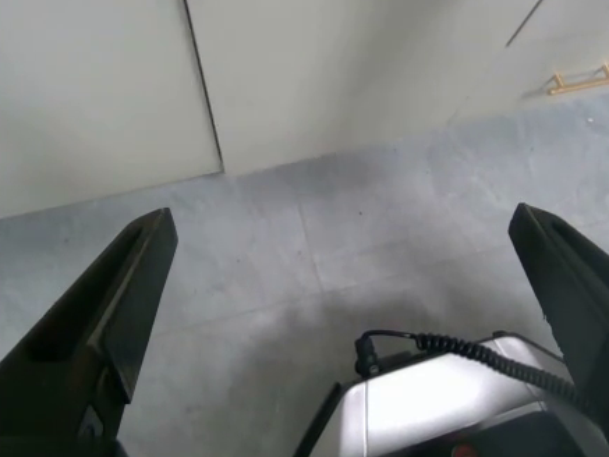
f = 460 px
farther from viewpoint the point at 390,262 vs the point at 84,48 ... point at 390,262
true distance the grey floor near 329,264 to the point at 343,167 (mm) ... 191
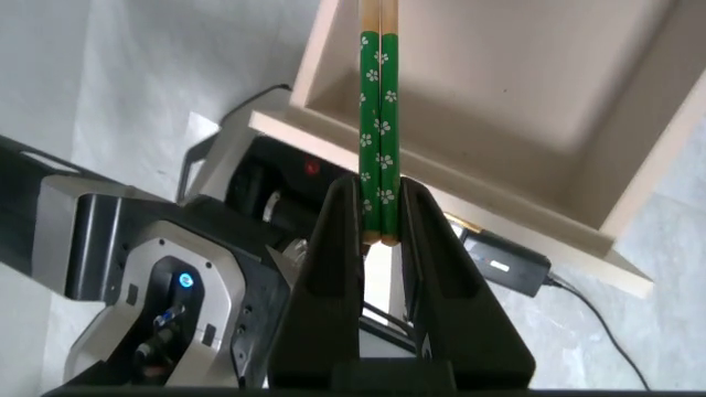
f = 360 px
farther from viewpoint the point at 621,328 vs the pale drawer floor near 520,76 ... point at 621,328
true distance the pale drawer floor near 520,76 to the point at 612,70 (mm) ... 100
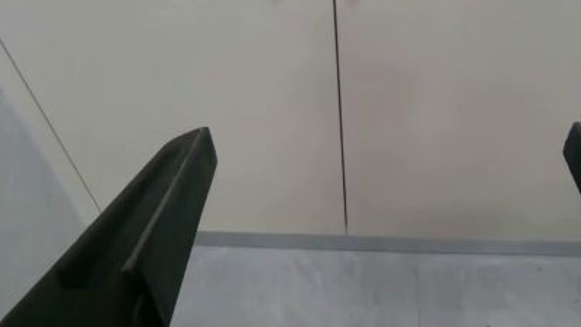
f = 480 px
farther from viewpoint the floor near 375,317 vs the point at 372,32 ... floor near 375,317
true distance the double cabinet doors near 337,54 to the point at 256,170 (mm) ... 222
